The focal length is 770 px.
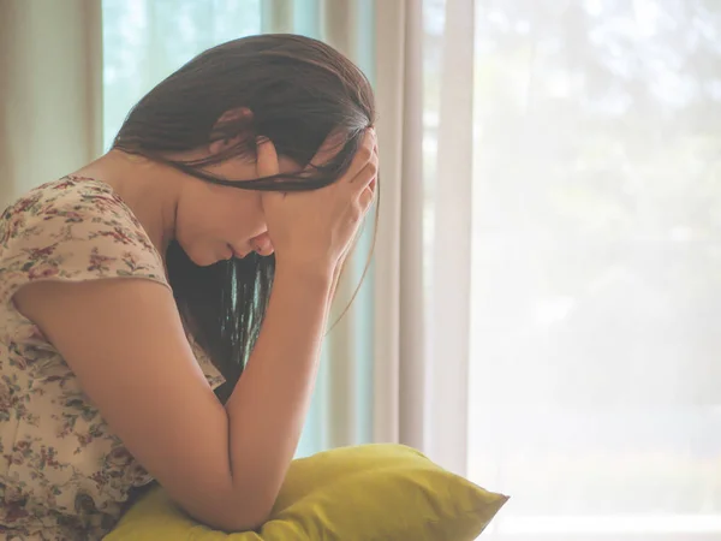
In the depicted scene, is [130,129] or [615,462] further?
[615,462]

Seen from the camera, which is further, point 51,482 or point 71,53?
point 71,53

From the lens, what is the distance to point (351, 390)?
5.51 ft

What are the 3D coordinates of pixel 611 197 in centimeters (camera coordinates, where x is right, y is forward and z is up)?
(59, 179, 17)

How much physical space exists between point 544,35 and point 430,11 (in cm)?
27

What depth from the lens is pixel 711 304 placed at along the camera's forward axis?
1.84 meters

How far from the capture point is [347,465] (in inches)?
33.2

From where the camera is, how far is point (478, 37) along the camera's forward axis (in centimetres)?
174

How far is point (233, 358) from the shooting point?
1.14 m

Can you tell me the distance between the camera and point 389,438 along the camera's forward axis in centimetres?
168

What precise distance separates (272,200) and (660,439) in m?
1.36

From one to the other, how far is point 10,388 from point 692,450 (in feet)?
5.28

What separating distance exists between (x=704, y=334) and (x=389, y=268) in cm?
80

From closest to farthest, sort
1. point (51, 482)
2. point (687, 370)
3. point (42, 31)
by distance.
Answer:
point (51, 482) < point (42, 31) < point (687, 370)

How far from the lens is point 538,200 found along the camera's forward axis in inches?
69.9

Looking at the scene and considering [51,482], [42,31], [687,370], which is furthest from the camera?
[687,370]

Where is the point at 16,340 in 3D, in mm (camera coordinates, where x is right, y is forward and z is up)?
(-339, 754, -69)

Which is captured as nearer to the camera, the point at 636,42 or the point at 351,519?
the point at 351,519

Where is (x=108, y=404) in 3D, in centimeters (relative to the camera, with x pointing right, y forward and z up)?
(-23, 71, -12)

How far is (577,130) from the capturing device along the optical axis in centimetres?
177

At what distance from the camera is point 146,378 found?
700 millimetres

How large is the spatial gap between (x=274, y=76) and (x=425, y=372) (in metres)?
1.01

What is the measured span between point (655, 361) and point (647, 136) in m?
0.53
